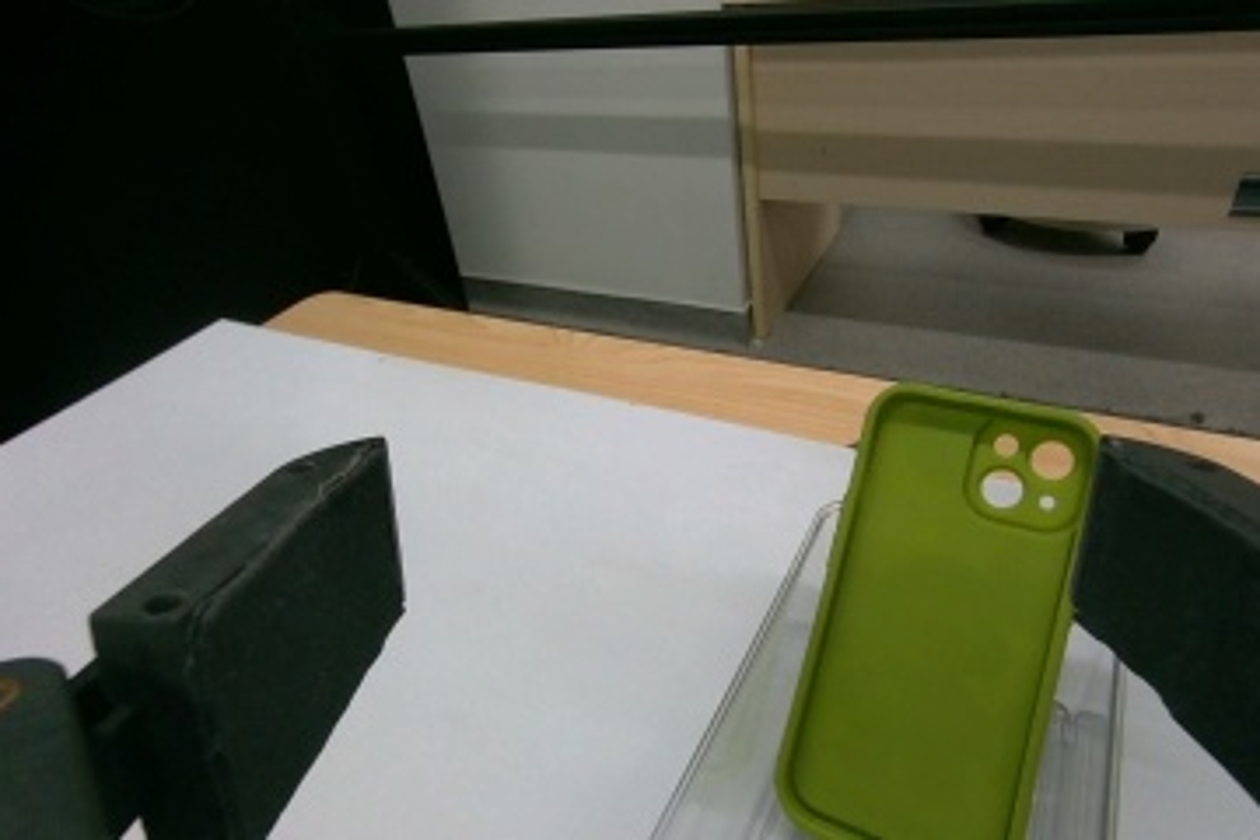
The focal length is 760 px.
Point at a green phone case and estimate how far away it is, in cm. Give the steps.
Pixel: (950, 614)
Edges: (824, 598), (1063, 651)
Size in the image = sqrt((1063 - 824)**2 + (651 - 598)**2) = 245 px
Physical size ~ 7.4 cm
Depth = focal length * physical size / size in the image = 760 * 7.4 / 245 = 23.0 cm
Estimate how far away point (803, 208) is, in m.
1.77
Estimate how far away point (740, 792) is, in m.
0.27
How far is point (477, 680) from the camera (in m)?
0.32
